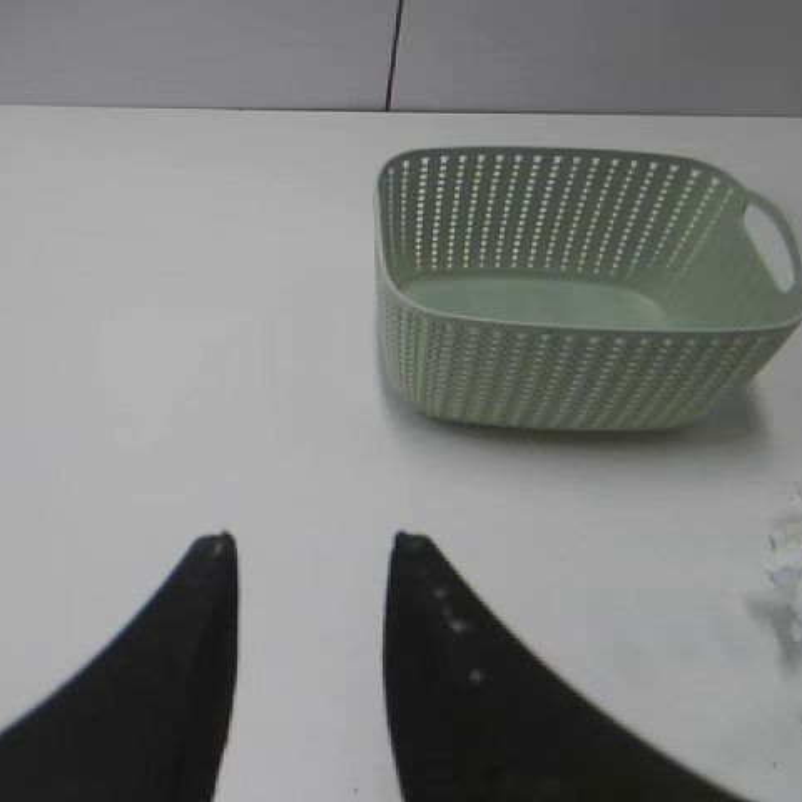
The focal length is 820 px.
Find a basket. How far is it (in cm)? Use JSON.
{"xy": [565, 288], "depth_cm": 54.8}
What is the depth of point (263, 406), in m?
0.476
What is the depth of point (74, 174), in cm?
64.7
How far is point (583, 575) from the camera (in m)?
0.401
